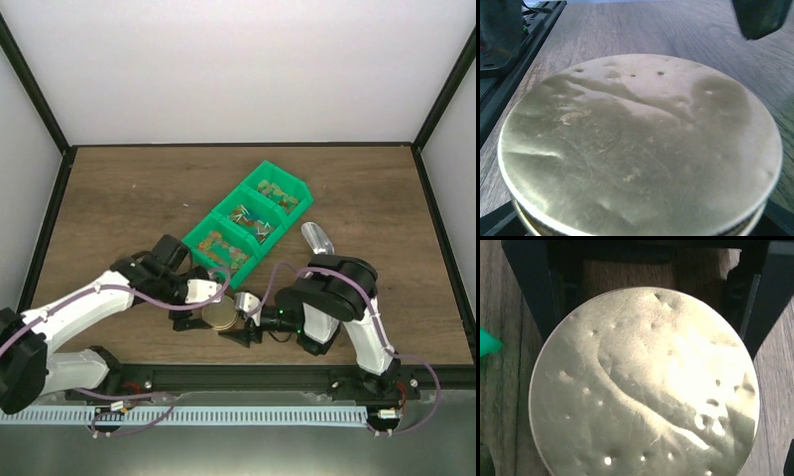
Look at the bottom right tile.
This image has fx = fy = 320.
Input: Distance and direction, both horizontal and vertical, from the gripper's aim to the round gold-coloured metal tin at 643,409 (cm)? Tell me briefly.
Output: Adjust 0.1 cm to the right and 0.5 cm up.
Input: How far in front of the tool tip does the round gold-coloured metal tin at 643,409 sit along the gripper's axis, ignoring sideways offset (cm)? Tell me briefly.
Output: Around 2.0 cm to go.
